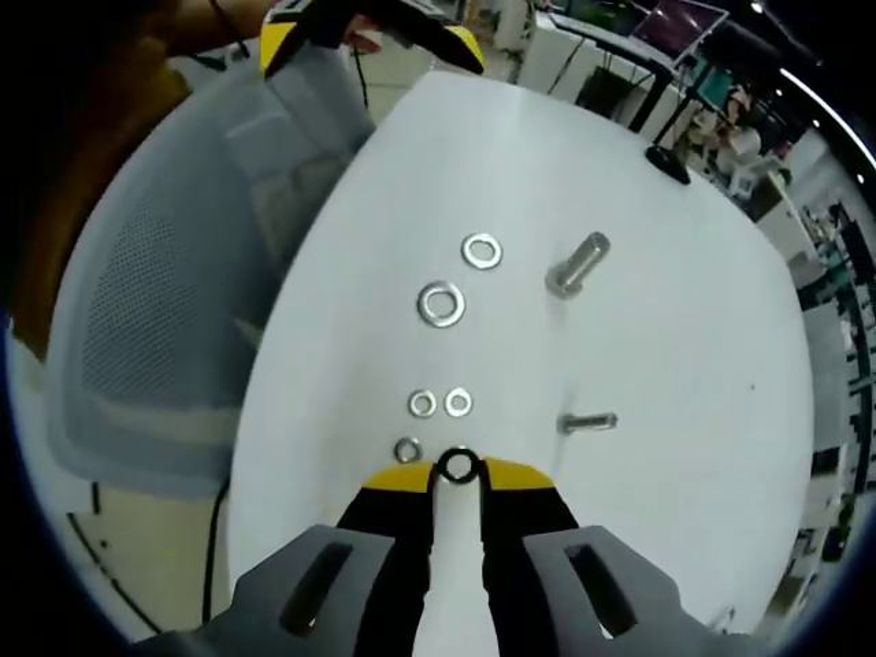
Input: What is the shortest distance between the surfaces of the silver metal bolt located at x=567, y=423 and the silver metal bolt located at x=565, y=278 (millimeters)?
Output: roughly 97 millimeters
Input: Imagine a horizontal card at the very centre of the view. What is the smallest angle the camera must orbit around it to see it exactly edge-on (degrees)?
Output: roughly 70°
